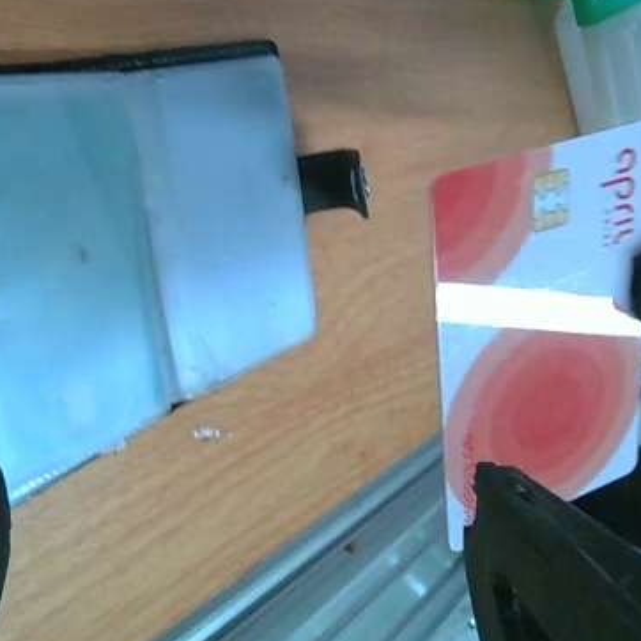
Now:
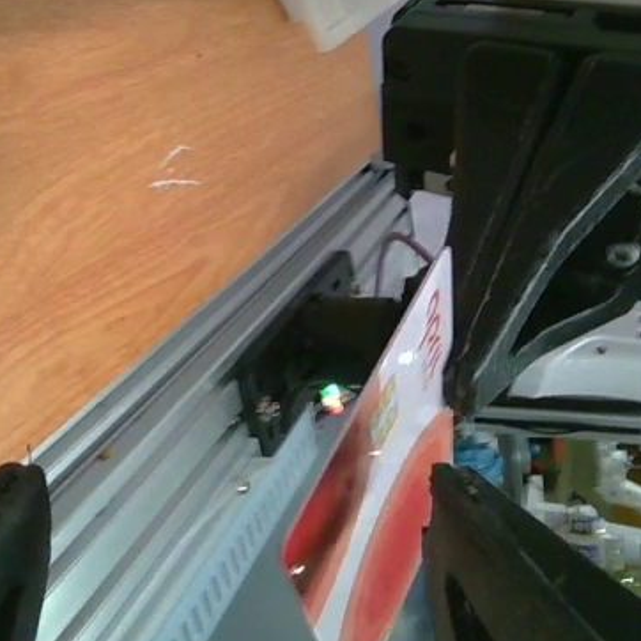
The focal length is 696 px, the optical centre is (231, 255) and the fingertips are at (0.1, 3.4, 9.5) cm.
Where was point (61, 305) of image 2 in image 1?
[360, 382]
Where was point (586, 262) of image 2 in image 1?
out of view
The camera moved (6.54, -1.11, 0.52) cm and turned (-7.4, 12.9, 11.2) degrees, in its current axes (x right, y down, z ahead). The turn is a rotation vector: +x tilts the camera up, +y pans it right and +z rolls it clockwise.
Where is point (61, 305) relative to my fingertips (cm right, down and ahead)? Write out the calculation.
In image 1: (360, 382)
Lens distortion: small
Corrected for the turn = (360, 382) rotated by (7.4, -12.9, -11.2) degrees = (215, 278)
Parallax in x = 215 - 61 = 154 px
Pixels from centre = 215 - 231 = -16 px
Depth = (focal length · move right - pixels from centre · move ahead) / parallax = (696 · 6.54 - (-16) · 0.52) / 154 = (4551.84 - (-8.32)) / 154 = 4560.16 / 154 = 29.6 cm
Right of the camera = (x - centre x) · depth / focal length = (61 - 231) · 29.6 / 696 = -7.2 cm
Down from the camera = (y - centre y) · depth / focal length = (305 - 255) · 29.6 / 696 = 2.1 cm
Offset = (right, down, depth) - fingertips = (-7.2, 2.1, 29.6) - (0.1, 3.4, 9.5) = (-7.3, -1.3, 20.1) cm
If I closed now, would that point be between the fingertips? no
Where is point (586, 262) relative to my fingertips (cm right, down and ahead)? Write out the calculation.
In image 1: out of view, so can't triangulate
Depth by eye ≈ 16.1 cm
Right of the camera = (x - centre x) · depth / focal length = (586 - 231) · 16.1 / 696 = 8.2 cm
Down from the camera = (y - centre y) · depth / focal length = (262 - 255) · 16.1 / 696 = 0.2 cm
Offset = (right, down, depth) - fingertips = (8.2, 0.2, 16.1) - (0.1, 3.4, 9.5) = (8.1, -3.2, 6.6) cm
If I closed now, would that point be between the fingertips? no
